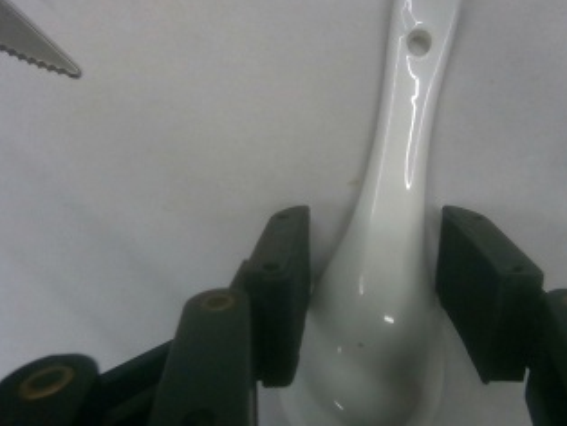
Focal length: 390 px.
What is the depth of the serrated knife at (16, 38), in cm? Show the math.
Actual span: about 1.1 cm
Edge pixels: (9, 53), (26, 18)
Span in the image = sqrt((26 - 9)^2 + (53 - 18)^2) = 39 px
Depth = focal length * actual span / span in the image = 390 * 1.1 / 39 = 11.0 cm
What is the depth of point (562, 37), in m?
0.106
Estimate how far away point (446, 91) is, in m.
0.108
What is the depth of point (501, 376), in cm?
7.2
